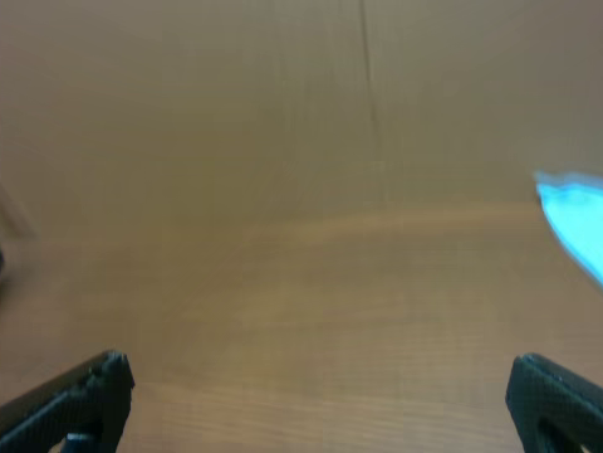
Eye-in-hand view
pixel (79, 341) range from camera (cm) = 57.5
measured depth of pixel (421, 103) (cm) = 60.6
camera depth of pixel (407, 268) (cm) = 54.4
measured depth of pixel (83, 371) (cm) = 8.0
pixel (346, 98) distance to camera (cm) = 63.2
